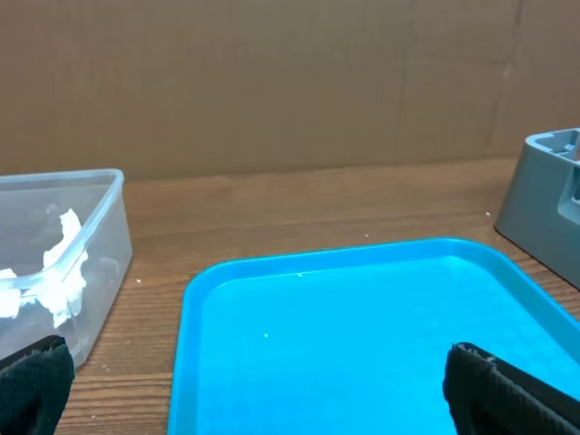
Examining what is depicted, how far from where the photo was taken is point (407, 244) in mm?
403

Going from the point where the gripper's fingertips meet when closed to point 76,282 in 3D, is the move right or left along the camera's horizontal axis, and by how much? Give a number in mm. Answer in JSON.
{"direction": "left", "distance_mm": 142}

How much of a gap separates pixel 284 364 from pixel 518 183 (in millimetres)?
302

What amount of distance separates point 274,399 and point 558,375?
198 mm

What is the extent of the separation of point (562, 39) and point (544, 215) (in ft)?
1.06

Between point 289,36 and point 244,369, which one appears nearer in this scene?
point 244,369

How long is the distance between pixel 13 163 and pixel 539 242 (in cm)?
72.1

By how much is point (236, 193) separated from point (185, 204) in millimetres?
73

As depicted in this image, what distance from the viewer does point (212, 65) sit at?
1.775 feet

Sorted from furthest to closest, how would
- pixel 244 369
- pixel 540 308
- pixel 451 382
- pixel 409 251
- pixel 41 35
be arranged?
pixel 41 35
pixel 409 251
pixel 540 308
pixel 244 369
pixel 451 382

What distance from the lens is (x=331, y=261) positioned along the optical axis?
39.5 centimetres

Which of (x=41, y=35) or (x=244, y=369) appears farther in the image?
(x=41, y=35)

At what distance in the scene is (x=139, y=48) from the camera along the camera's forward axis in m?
0.52

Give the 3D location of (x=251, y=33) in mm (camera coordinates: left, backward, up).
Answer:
(52, -524, 248)

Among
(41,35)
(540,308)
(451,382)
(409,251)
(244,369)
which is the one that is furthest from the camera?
(41,35)

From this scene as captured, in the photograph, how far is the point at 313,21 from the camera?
20.56 inches

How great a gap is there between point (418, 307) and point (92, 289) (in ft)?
0.88

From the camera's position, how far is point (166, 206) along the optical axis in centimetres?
53.4

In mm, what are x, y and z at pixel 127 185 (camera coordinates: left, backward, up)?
(255, -598, 50)

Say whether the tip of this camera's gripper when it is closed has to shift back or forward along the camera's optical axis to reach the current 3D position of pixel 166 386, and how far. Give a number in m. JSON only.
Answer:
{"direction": "forward", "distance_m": 0.189}

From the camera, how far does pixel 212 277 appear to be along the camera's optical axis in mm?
373

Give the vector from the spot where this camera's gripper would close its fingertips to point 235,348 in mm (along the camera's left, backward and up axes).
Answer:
(36, -215, -70)

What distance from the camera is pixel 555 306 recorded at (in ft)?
1.06

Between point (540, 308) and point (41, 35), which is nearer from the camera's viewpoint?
point (540, 308)

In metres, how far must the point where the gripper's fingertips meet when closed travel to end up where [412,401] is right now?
0.21

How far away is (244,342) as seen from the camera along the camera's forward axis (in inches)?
12.37

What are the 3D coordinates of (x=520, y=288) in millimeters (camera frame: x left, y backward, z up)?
(-197, -351, -61)
